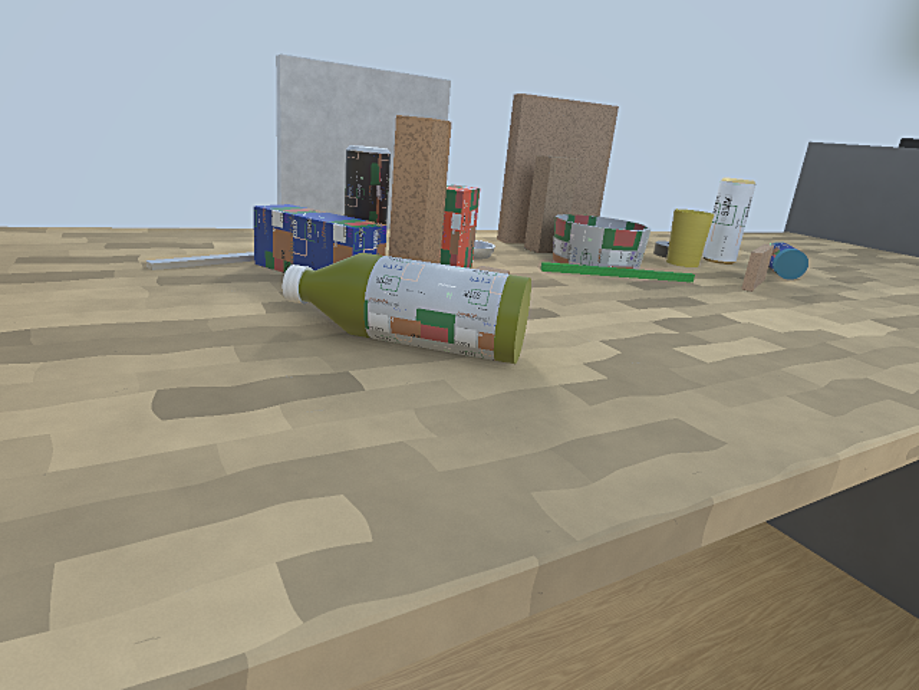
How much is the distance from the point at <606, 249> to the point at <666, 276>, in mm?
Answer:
~90 millimeters
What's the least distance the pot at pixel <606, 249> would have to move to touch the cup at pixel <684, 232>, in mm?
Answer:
~72 millimeters
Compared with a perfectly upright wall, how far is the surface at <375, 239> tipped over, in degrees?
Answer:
~0°
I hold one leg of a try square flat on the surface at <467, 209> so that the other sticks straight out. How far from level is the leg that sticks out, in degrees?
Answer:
~0°
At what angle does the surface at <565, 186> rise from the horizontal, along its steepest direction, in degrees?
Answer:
~90°
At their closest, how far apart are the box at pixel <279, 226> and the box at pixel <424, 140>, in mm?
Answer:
~9 millimeters
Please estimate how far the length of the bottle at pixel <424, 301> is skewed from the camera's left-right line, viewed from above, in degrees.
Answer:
~14°
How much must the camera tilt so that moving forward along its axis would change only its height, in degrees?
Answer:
~70°
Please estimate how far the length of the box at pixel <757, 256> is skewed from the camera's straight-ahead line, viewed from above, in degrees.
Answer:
~33°
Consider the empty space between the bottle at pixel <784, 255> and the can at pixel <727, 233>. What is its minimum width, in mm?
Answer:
~37 millimeters
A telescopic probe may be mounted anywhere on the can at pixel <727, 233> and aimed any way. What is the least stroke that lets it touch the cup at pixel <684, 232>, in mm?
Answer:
~47 millimeters
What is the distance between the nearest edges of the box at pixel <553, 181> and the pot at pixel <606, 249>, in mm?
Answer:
~8 millimeters
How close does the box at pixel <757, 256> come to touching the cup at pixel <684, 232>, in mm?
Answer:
~79 millimeters
